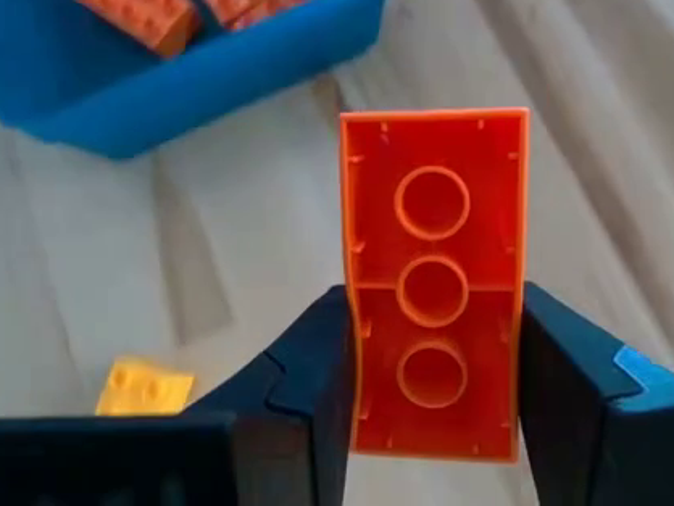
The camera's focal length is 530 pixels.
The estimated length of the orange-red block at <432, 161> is 6.1 cm.
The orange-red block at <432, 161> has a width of 3.0 cm.
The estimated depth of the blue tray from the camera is 26.0 cm.
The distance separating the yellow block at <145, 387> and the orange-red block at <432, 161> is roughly 19.5 cm.
